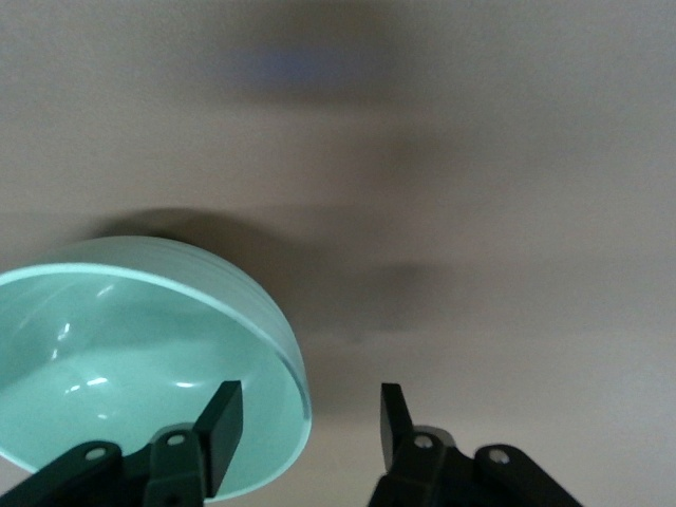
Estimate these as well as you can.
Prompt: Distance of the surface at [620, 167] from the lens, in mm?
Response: 168

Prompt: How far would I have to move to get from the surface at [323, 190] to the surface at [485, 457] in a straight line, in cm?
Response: 11.2

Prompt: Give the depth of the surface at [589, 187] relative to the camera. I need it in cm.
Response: 17.2

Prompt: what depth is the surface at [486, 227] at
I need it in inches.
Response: 7.1

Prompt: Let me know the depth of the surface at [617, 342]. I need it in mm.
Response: 220

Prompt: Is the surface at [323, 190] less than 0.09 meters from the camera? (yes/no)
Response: No.

